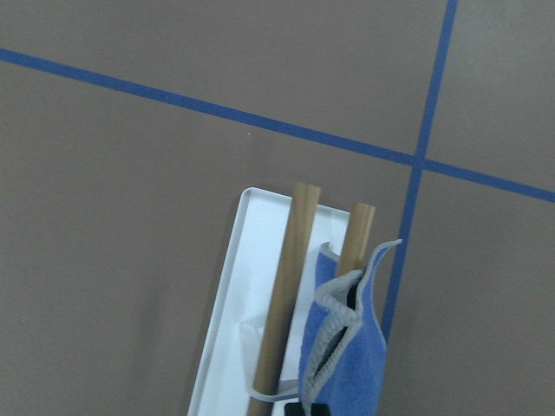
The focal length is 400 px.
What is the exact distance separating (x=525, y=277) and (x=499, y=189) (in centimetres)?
8.9

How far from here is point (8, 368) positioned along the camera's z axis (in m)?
0.34

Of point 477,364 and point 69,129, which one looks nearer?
point 69,129

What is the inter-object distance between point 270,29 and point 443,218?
0.23 meters

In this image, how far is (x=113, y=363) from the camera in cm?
34.4

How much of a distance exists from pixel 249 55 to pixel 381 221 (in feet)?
0.63

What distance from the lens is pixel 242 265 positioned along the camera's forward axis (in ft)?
1.16

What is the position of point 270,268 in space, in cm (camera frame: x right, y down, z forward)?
(-0.6, 5.1, 35.6)

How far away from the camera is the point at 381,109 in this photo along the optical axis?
37.1 cm

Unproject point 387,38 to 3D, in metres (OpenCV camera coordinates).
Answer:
(0.101, -0.159, 0.372)

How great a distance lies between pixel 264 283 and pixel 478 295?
0.20m

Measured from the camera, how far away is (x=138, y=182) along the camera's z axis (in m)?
0.35

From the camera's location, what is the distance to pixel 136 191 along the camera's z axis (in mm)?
347

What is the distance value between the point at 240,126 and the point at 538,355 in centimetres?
35.6

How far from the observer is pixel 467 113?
38.0 centimetres

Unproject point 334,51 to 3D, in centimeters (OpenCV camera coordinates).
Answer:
(5.1, -14.4, 36.6)

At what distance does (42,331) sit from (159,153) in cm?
18.0

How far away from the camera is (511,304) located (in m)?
0.38

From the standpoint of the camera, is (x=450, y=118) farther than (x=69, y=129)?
Yes

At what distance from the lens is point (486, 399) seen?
1.243 ft

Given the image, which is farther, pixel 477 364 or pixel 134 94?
pixel 477 364
